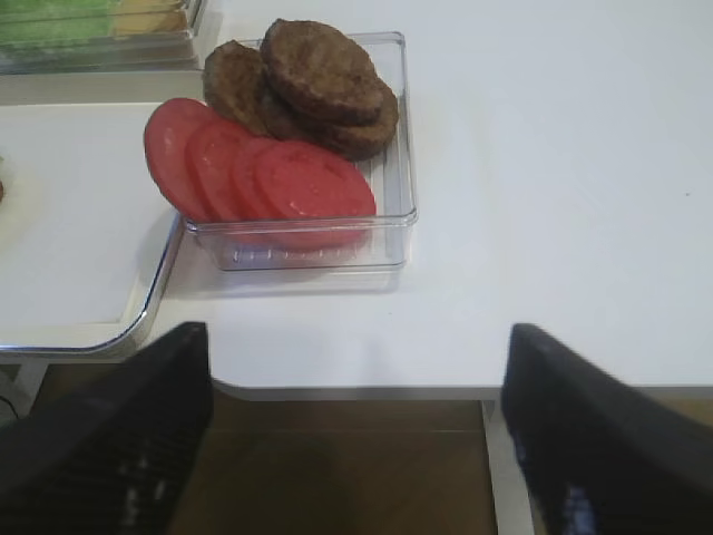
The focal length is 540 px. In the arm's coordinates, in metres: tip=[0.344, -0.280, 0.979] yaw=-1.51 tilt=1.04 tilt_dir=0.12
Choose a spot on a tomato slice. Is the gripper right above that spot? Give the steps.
Tomato slice: pixel (214, 144)
Going straight down, the gripper lands at: (390, 520)
Offset right in the picture ≈ -0.095 m
Offset up in the picture ≈ 0.195 m
Picture right, in the arm's axes = (cos(yaw), sin(yaw)) = (cos(-1.51), sin(-1.51)) = (0.061, -0.998)
Picture up, in the arm's axes = (-sin(yaw), cos(yaw)) = (0.998, 0.061)
Move = offset right * picture right + offset up * picture up = -0.095 * (0.061, -0.998) + 0.195 * (0.998, 0.061) = (0.189, 0.107) m
Goal = tip + move = (0.344, -0.280) + (0.189, 0.107) = (0.533, -0.173) m
Distance to move = sqrt(0.189^2 + 0.107^2) = 0.217 m
Lined up (within 0.02 m)? 0.217 >= 0.02, so no
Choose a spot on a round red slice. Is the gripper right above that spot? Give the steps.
Round red slice: pixel (176, 117)
Going straight down, the gripper lands at: (390, 520)
Offset right in the picture ≈ -0.113 m
Offset up in the picture ≈ 0.201 m
Picture right, in the arm's axes = (cos(yaw), sin(yaw)) = (cos(-1.51), sin(-1.51)) = (0.061, -0.998)
Picture up, in the arm's axes = (-sin(yaw), cos(yaw)) = (0.998, 0.061)
Move = offset right * picture right + offset up * picture up = -0.113 * (0.061, -0.998) + 0.201 * (0.998, 0.061) = (0.194, 0.125) m
Goal = tip + move = (0.344, -0.280) + (0.194, 0.125) = (0.538, -0.155) m
Distance to move = sqrt(0.194^2 + 0.125^2) = 0.231 m
Lined up (within 0.02 m)? 0.231 >= 0.02, so no
